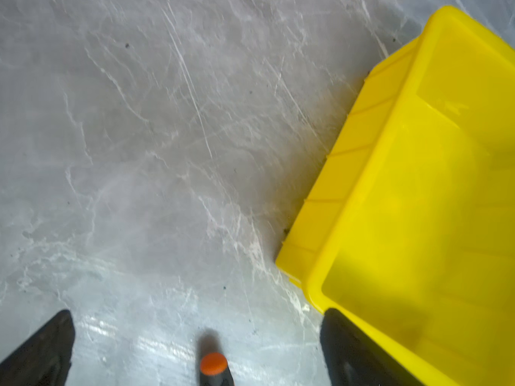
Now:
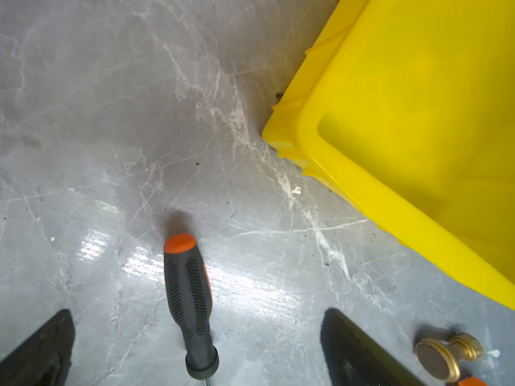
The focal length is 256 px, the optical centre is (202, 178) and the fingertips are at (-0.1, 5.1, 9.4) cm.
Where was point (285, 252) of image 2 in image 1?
[301, 364]
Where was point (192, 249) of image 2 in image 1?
[224, 371]
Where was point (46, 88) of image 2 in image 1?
[109, 232]
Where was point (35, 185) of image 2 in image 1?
[94, 311]
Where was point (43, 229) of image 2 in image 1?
[97, 349]
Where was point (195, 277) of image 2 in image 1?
out of view
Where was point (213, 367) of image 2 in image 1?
out of view
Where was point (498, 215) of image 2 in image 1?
[470, 334]
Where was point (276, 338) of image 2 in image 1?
out of view
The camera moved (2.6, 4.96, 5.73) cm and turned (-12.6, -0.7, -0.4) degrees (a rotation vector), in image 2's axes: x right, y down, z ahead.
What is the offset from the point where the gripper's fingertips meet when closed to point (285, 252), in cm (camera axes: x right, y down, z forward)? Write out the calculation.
In image 1: (301, 364)
Lens distortion: small, but non-square pixels can throw off triangulation
Estimated depth ≈ 20.1 cm
Right of the camera ≈ 6.6 cm
Down from the camera ≈ 5.4 cm
Offset = (right, down, depth) − fingertips = (6.6, 5.4, 20.1) − (-0.1, 5.1, 9.4) = (6.7, 0.3, 10.7) cm
Between the fingers? no
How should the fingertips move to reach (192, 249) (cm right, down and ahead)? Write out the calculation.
In image 1: (224, 371)
Lens distortion: small, but non-square pixels can throw off triangulation
Estimated depth ≈ 16.6 cm
Right of the camera ≈ -0.6 cm
Down from the camera ≈ 4.3 cm
Offset = (right, down, depth) − fingertips = (-0.6, 4.3, 16.6) − (-0.1, 5.1, 9.4) = (-0.5, -0.8, 7.2) cm
Between the fingers? no
